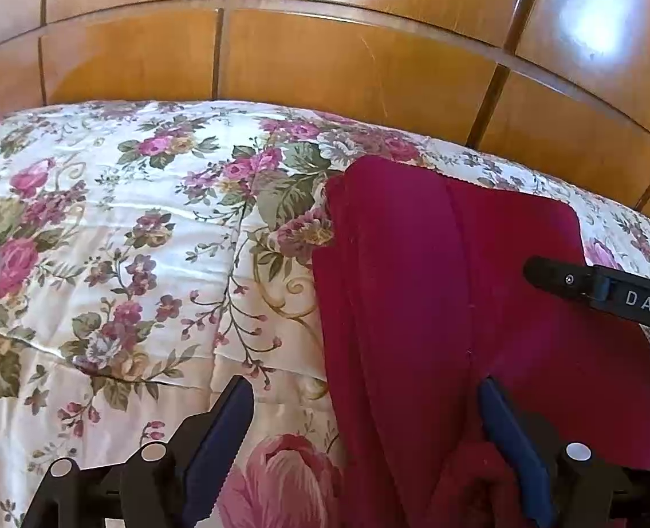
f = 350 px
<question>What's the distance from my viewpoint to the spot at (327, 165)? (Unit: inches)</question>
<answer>around 12.3 in</answer>
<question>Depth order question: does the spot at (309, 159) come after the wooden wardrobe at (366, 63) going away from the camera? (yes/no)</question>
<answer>no</answer>
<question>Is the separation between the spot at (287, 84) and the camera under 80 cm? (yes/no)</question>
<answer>yes</answer>
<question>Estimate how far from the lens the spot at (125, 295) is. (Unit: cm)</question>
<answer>around 18.8 cm</answer>
